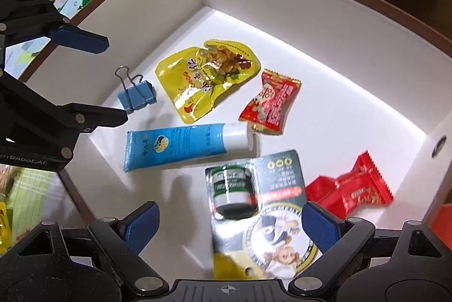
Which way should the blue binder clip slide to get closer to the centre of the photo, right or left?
Right.
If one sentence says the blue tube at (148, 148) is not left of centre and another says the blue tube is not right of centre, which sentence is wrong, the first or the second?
The first.
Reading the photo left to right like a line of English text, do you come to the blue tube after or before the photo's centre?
Before.
